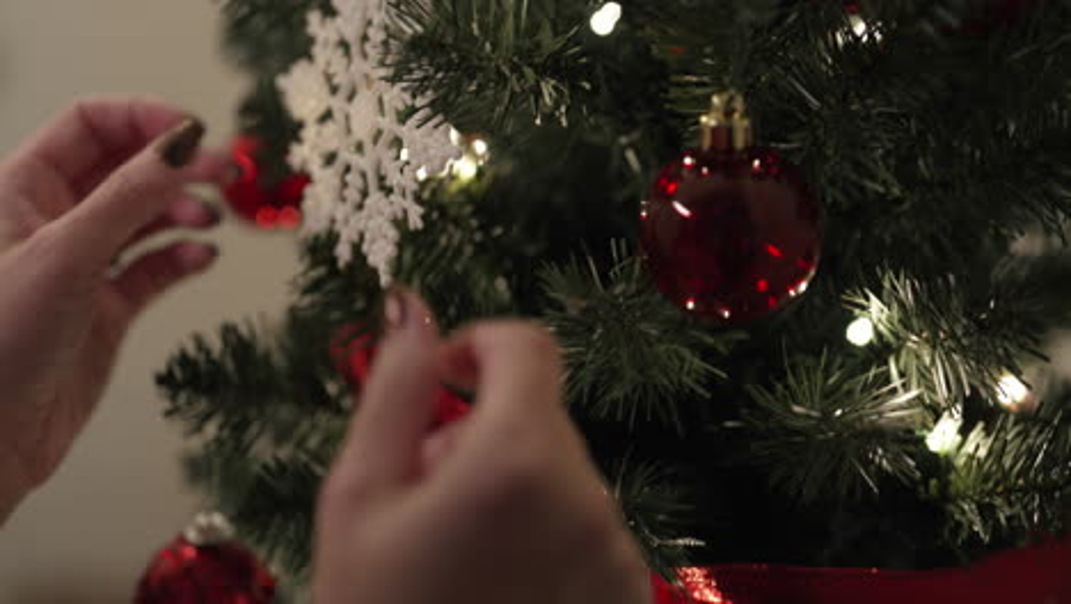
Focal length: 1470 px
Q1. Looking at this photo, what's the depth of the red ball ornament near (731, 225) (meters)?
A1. Its depth is about 0.480 m.

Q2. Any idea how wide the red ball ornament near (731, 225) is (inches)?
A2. Around 2.3 in across.

